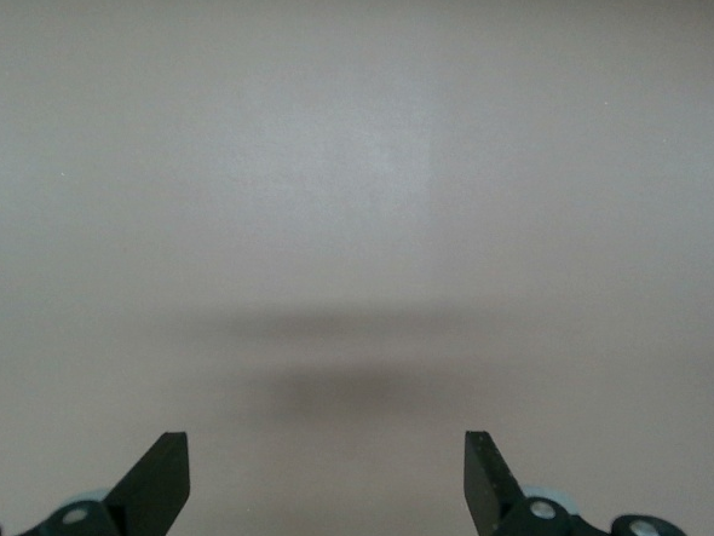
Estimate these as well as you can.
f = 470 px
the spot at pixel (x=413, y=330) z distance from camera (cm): 49.2
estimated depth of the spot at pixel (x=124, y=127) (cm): 46.6
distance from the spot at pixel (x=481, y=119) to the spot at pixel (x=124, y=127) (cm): 35.9
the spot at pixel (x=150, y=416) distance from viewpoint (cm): 49.7
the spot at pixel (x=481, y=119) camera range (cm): 47.0
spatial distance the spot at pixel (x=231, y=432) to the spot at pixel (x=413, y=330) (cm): 22.2
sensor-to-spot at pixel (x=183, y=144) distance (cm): 46.8
